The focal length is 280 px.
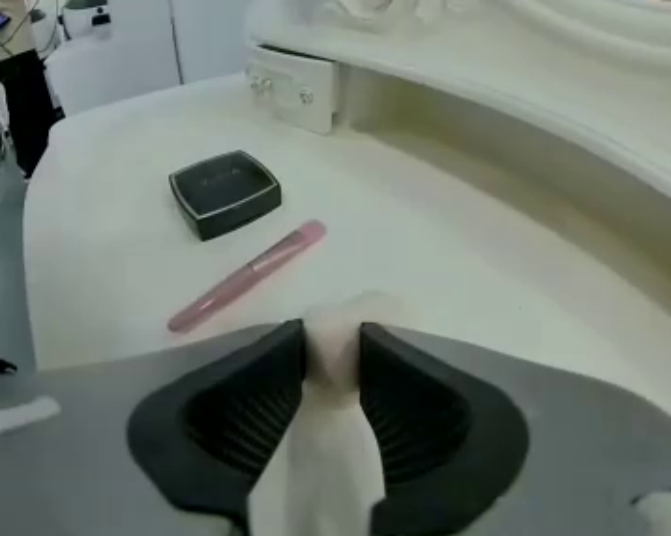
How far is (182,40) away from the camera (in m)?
0.90

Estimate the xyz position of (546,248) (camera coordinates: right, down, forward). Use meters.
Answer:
(0.158, -0.007, 0.187)

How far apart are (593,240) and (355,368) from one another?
0.23 metres

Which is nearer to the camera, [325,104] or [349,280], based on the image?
[349,280]

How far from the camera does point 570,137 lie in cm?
12.7

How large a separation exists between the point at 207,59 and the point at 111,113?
0.83 m

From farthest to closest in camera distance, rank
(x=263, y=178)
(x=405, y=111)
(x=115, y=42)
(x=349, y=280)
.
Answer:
(x=115, y=42)
(x=405, y=111)
(x=263, y=178)
(x=349, y=280)

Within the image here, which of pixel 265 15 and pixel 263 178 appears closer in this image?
pixel 263 178

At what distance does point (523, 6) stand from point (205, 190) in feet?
1.01

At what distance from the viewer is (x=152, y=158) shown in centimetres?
22.9

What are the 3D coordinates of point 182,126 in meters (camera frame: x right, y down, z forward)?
(-0.179, -0.155, 0.273)

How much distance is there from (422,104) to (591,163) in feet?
0.62

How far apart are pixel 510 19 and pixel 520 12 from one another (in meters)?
0.01

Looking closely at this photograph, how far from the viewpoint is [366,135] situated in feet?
0.90

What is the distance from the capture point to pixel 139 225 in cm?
17.5

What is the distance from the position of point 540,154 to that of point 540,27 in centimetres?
12.0

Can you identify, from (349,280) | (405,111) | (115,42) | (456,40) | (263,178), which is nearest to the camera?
(349,280)

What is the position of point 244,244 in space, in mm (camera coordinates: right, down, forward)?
(-57, -13, 175)

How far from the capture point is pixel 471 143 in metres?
0.27

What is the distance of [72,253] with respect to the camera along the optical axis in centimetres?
15.3

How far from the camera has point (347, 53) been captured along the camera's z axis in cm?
19.6

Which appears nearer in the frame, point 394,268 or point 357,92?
point 394,268

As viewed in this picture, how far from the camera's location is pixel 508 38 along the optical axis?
183 millimetres
